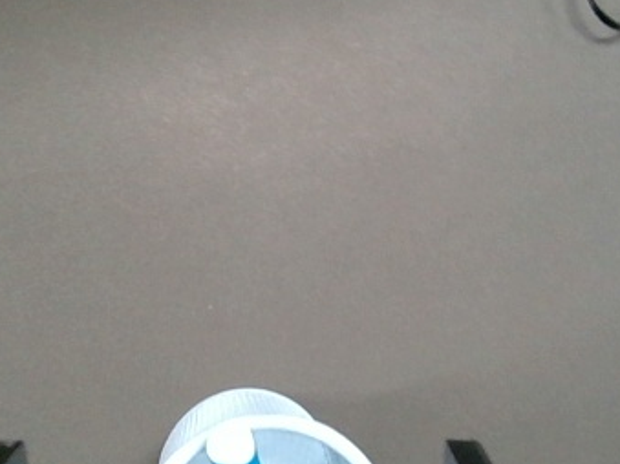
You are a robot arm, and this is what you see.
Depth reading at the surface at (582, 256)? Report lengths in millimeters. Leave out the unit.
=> 372
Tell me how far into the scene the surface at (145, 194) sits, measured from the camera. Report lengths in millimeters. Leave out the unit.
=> 332
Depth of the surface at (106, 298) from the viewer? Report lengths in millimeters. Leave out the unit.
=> 324
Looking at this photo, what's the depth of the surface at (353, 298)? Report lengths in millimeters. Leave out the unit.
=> 347
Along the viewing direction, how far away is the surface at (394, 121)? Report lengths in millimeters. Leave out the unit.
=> 359
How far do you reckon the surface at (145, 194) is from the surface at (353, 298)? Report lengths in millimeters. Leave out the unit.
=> 112
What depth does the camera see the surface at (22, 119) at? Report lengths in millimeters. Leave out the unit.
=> 324
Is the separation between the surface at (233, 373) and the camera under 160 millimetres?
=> no
